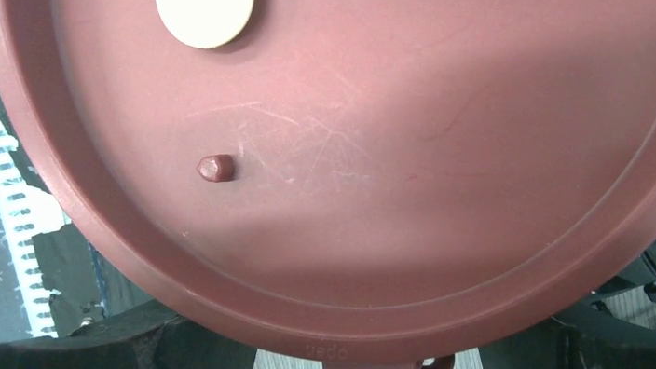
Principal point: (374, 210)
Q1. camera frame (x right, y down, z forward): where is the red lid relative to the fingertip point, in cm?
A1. 2.1, -3.3, -7.1

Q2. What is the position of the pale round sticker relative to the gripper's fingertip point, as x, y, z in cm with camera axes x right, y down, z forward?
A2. -3.0, -5.8, -7.0

